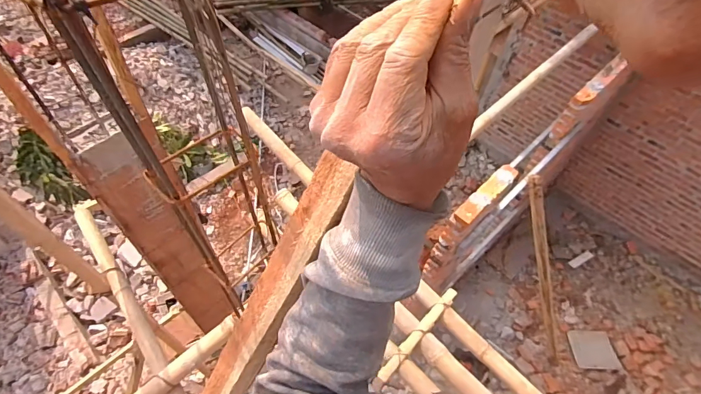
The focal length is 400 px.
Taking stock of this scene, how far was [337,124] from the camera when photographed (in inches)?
8.19

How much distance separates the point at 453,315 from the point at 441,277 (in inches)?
51.63

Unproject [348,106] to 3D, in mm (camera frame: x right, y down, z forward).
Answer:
(-1, -47, 207)

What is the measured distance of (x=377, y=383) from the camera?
4.434ft

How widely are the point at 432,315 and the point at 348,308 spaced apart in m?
1.263

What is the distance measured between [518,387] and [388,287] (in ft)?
4.403

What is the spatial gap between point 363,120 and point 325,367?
212 millimetres

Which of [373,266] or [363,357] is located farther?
[363,357]

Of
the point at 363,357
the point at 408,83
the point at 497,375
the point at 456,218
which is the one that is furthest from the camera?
the point at 456,218

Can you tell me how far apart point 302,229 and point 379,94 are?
0.624 ft

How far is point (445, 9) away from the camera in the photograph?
198 millimetres

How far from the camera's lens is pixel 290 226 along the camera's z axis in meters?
0.368

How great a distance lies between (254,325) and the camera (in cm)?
44.0

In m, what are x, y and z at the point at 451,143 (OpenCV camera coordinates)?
(0.055, -0.030, 0.226)

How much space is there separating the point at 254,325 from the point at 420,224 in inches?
10.14

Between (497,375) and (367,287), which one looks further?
(497,375)

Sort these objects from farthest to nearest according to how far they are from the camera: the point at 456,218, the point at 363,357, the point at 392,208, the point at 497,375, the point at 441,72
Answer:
the point at 456,218
the point at 497,375
the point at 363,357
the point at 392,208
the point at 441,72

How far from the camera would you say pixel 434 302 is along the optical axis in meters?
1.519

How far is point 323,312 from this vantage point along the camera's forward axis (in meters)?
0.316

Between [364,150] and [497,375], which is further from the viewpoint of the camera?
[497,375]

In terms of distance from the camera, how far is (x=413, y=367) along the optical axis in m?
1.375

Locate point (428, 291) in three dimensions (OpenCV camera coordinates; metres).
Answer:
(0.289, 0.351, 1.542)

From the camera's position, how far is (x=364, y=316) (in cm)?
30.8
